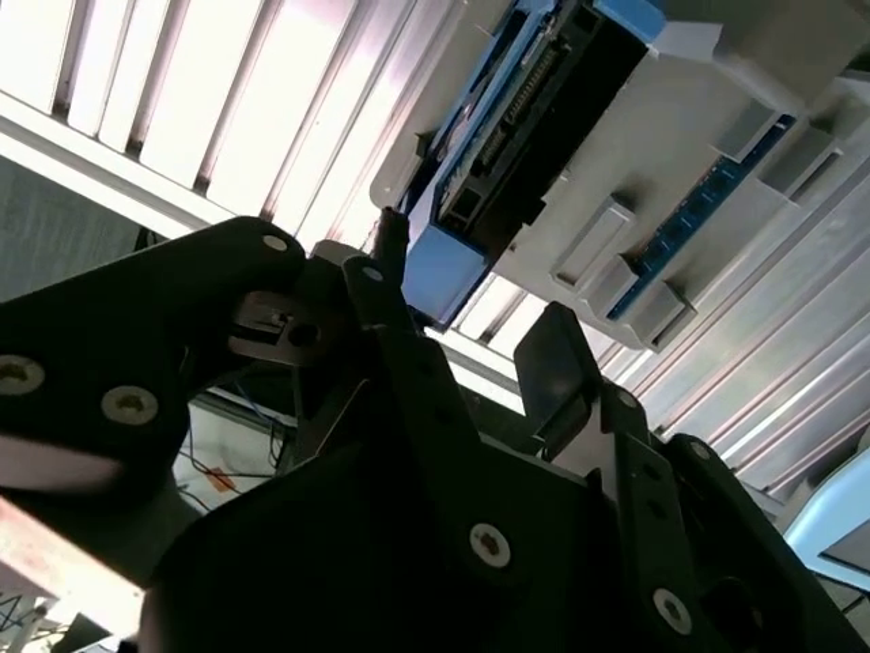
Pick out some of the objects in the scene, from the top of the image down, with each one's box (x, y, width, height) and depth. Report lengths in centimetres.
blue black hard drive: [400, 0, 246, 329]; 13.7 cm
blue circuit board: [608, 114, 187, 206]; 27.9 cm

